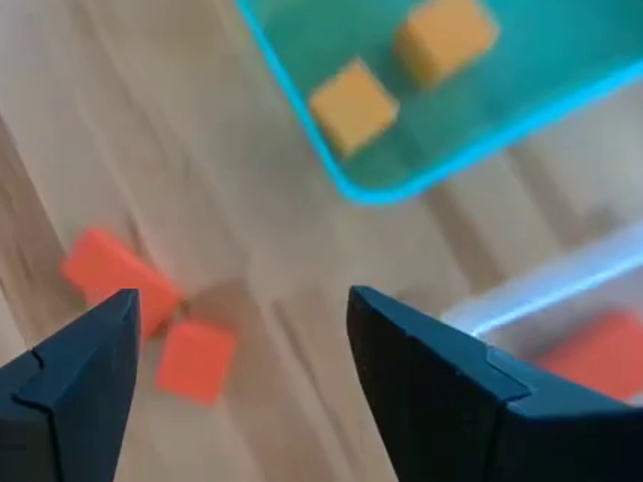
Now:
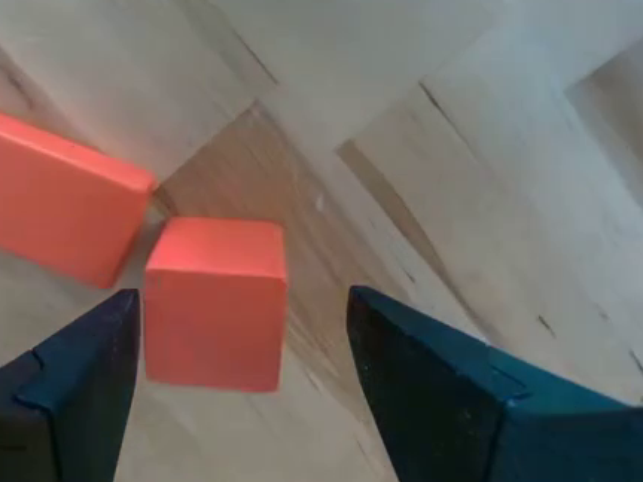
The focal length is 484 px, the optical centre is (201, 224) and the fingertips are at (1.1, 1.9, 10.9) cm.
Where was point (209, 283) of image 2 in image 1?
[196, 342]
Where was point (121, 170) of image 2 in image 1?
[169, 286]
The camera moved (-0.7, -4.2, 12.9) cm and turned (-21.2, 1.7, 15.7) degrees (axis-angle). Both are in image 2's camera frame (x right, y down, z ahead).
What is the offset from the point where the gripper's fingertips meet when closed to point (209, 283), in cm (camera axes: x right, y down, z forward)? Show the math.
In image 1: (196, 342)
Lens distortion: small
With the camera's turn undone = (196, 342) rotated by (21.2, -1.7, -15.7) degrees = (189, 161)
Shift in y = 161 - 283 = -122 px
Pixels from centre = 161 - 224 = -63 px
Depth = (focal length · move down - pixels from centre · move ahead) / shift = (484 · (-4.2) - (-63) · 12.9) / (-122) = (-2032.8 - (-812.7)) / (-122) = -1220.1 / (-122) = 10.0 cm
Right of the camera = (x - centre x) · depth / focal length = (209 - 201) · 10.0 / 484 = 0.2 cm
Down from the camera = (y - centre y) · depth / focal length = (283 - 224) · 10.0 / 484 = 1.2 cm
Offset = (right, down, depth) - fingertips = (0.2, 1.2, 10.0) - (1.1, 1.9, 10.9) = (-0.9, -0.7, -0.9) cm
Between the fingers? yes
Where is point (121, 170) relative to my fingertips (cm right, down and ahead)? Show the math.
In image 1: (169, 286)
Lens distortion: small
With the camera's turn undone = (169, 286) rotated by (21.2, -1.7, -15.7) degrees = (147, 115)
Shift in y = 115 - 170 = -55 px
Pixels from centre = 115 - 224 = -109 px
Depth = (focal length · move down - pixels from centre · move ahead) / shift = (484 · (-4.2) - (-109) · 12.9) / (-55) = (-2032.8 - (-1406.1)) / (-55) = -626.7 / (-55) = 11.4 cm
Right of the camera = (x - centre x) · depth / focal length = (121 - 201) · 11.4 / 484 = -1.9 cm
Down from the camera = (y - centre y) · depth / focal length = (170 - 224) · 11.4 / 484 = -1.3 cm
Offset = (right, down, depth) - fingertips = (-1.9, -1.3, 11.4) - (1.1, 1.9, 10.9) = (-3.0, -3.2, 0.5) cm
Between the fingers? no
